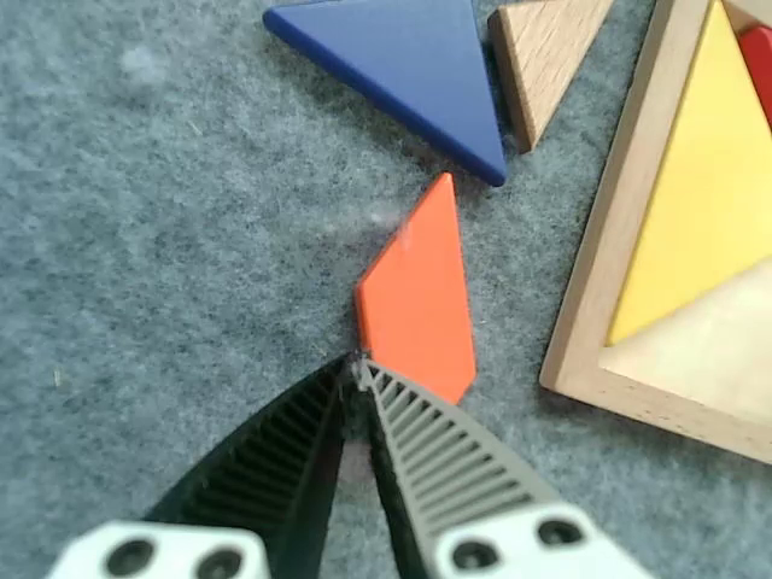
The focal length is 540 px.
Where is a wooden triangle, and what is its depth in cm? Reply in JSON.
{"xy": [543, 50], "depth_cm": 12.6}
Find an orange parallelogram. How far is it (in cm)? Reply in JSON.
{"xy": [416, 296], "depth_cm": 12.1}
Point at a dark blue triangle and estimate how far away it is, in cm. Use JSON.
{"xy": [404, 62], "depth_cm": 11.9}
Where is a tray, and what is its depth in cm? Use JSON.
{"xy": [603, 241], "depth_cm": 13.4}
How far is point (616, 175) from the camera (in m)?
0.136
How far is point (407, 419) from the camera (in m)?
0.102
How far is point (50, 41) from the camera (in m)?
0.109
